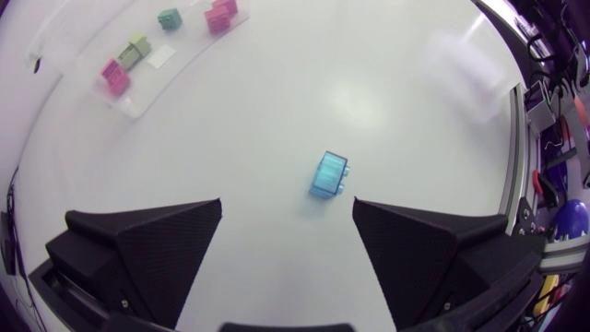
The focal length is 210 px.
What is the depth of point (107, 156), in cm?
20.0
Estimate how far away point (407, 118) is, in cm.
21.1
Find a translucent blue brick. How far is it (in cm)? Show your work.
Location: (328, 173)
Edge pixels: (316, 171), (341, 181)
Apparent span = √((341 - 316)² + (181 - 171)²) = 27 px
Real span ≈ 2.2 cm
Distance = focal length · real span / apparent span = 210 · 2.2 / 27 = 17.1 cm
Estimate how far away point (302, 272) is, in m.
0.163
